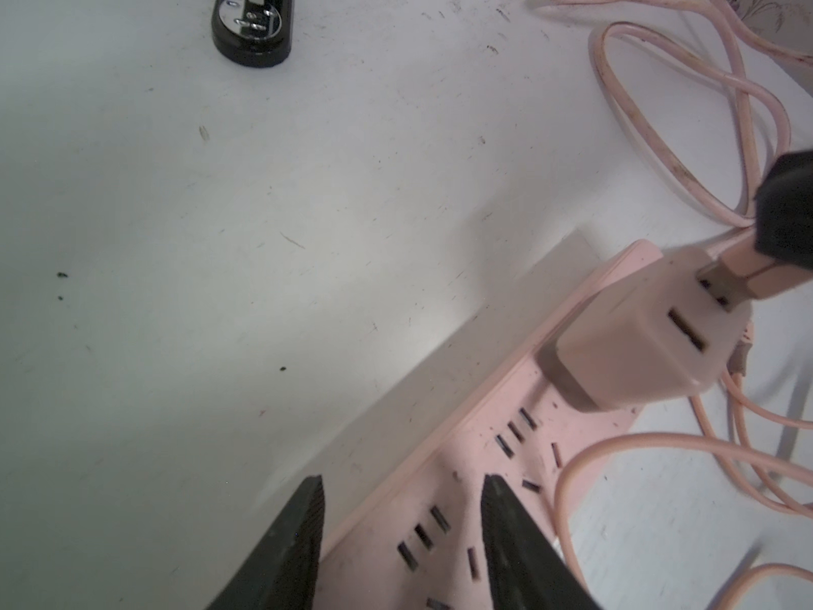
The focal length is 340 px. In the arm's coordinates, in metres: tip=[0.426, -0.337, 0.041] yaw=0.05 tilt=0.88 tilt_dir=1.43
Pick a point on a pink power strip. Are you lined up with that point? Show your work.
Pink power strip: at (404, 553)
Where the gripper would land, going straight down: (403, 492)
Gap right in the picture ≈ 0.000 m
Gap up in the picture ≈ -0.014 m
Picture right, in the arm's axes = (cos(yaw), sin(yaw)) = (cos(0.05), sin(0.05)) = (0.999, 0.050)
Picture up, in the arm's axes = (-sin(yaw), cos(yaw)) = (-0.050, 0.999)
Move = gap right · picture right + gap up · picture up = 0.000 · (0.999, 0.050) + (-0.014) · (-0.050, 0.999) = (0.001, -0.014) m
Goal = tip + move = (0.426, -0.337) + (0.001, -0.014) = (0.427, -0.351) m
Length of the move = √(0.001² + (-0.014)²) = 0.014 m
Lined up (within 0.02 m)? 0.014 < 0.02, so yes
